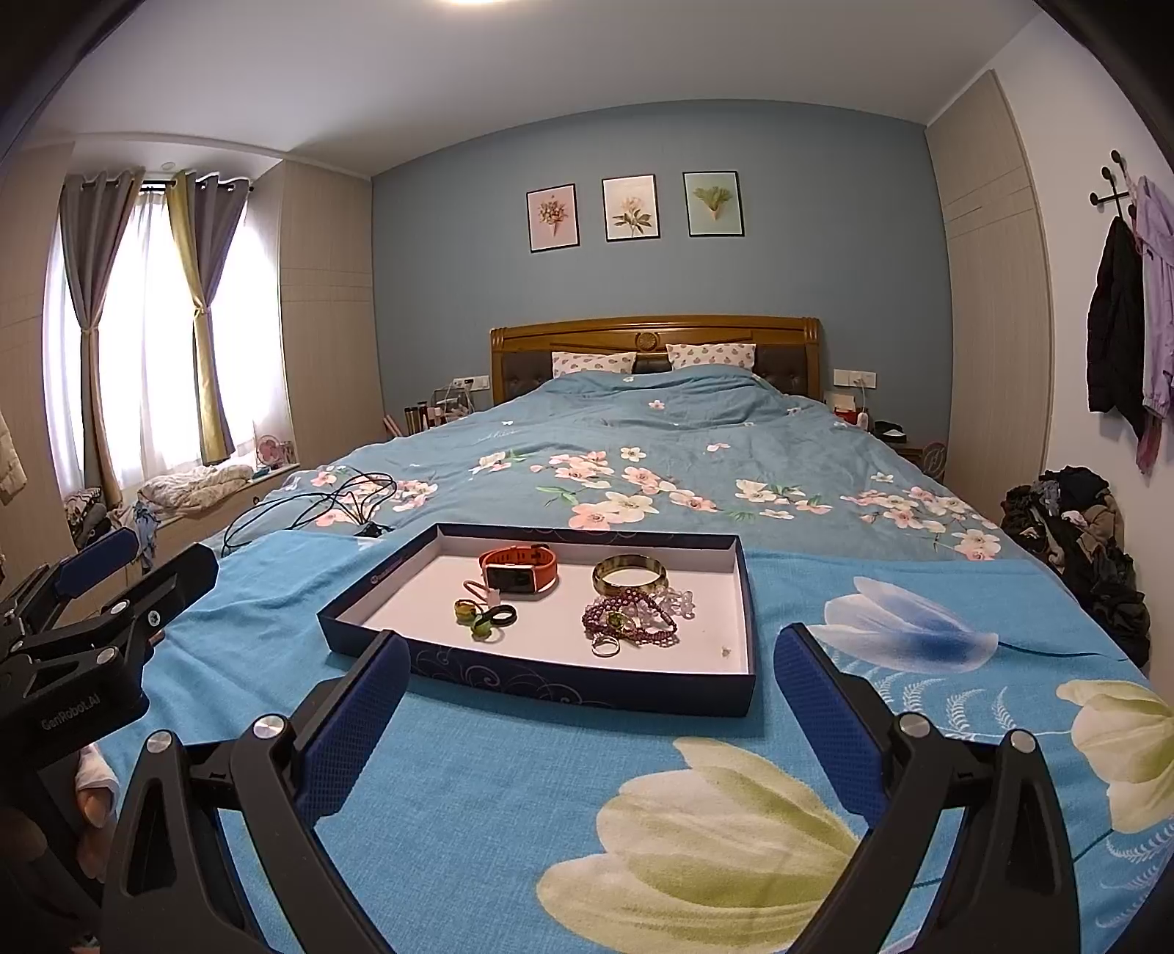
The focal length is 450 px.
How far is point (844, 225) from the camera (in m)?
1.765
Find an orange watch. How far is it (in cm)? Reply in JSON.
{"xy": [520, 570], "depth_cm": 36.1}
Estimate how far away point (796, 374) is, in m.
2.034
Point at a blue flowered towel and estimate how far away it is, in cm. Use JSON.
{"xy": [661, 822], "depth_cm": 16.5}
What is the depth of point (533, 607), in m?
0.348
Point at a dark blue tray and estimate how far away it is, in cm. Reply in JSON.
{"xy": [587, 689], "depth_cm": 23.8}
